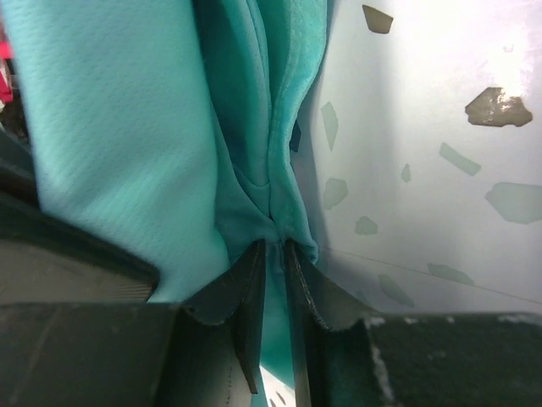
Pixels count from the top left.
Question: Can you tell how far the bunched fabric at pixel (127, 128) is from the camera?
Answer: 76 mm

Question: The bunched fabric at pixel (127, 128) from the point at (118, 260), distance?
Answer: 31 mm

Question: The point at (13, 259) to the point at (129, 175), how far?
Answer: 29 mm

